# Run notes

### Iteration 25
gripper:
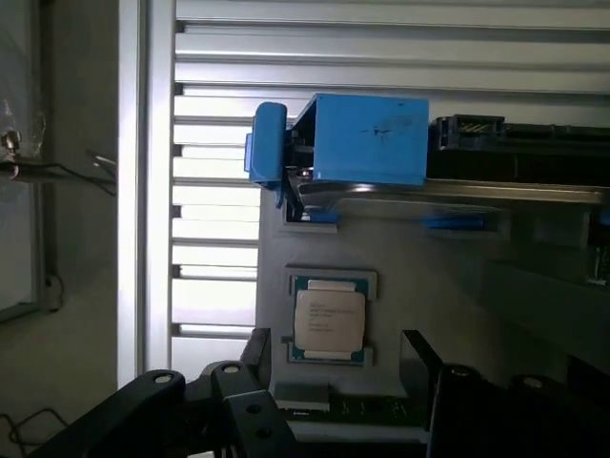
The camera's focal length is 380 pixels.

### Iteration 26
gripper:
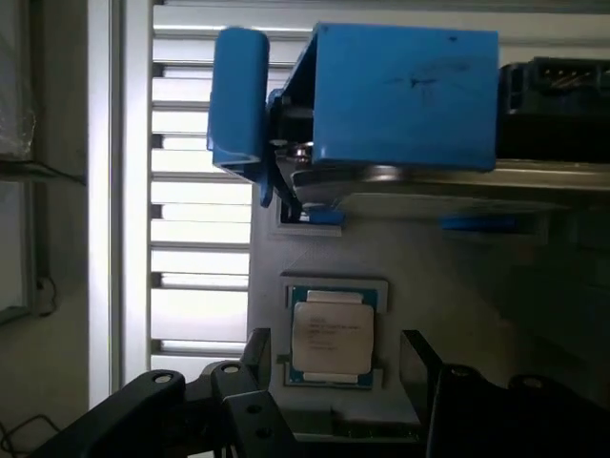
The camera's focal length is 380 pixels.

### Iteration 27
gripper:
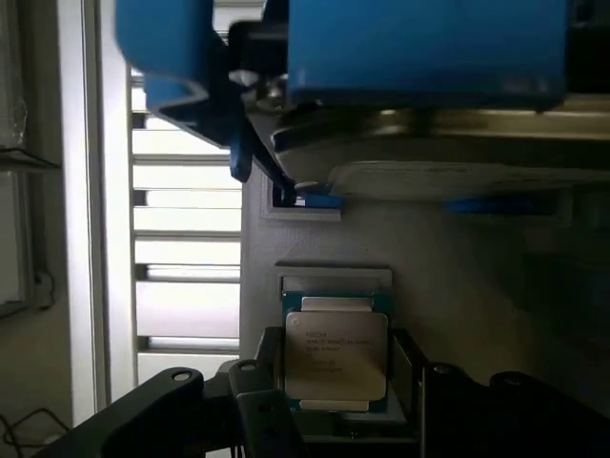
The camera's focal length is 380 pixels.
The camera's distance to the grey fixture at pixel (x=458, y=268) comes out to 0.189 m.
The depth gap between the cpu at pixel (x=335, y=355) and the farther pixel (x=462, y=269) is 0.046 m.

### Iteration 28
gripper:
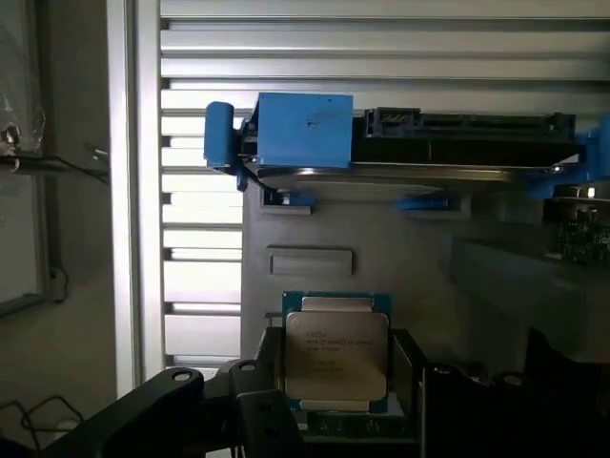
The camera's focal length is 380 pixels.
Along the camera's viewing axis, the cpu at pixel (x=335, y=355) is 0.140 m out.

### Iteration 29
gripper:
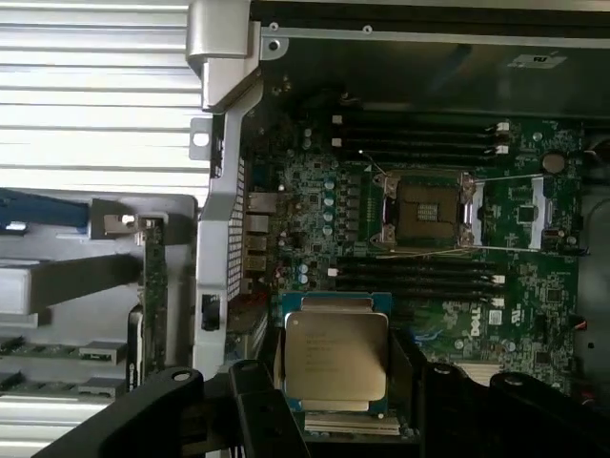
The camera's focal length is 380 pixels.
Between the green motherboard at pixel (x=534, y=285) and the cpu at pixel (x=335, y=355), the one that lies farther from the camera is the green motherboard.
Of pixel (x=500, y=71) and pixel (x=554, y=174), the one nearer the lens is pixel (x=500, y=71).
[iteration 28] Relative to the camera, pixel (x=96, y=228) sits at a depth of 1.087 m.
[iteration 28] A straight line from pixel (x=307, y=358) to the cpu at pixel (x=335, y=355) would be 0.011 m long.
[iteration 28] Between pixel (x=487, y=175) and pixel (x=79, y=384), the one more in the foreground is pixel (x=487, y=175).
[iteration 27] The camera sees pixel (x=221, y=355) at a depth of 0.203 m.
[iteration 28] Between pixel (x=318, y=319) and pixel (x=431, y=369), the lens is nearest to pixel (x=431, y=369).
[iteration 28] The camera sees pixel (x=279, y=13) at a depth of 0.255 m.
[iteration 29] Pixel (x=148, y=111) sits 0.374 m from the camera.
